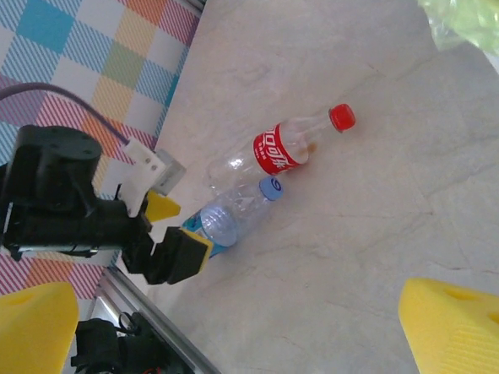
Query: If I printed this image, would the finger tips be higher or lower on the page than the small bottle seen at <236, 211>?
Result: Lower.
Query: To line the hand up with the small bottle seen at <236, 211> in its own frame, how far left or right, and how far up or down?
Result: 0.4 cm to the right; 19.1 cm down.
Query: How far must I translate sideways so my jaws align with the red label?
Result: 5.1 cm to the right.
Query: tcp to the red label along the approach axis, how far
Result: Approx. 32.3 cm.
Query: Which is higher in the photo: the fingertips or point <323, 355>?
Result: The fingertips.
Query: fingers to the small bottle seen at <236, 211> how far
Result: Approx. 38.9 cm.
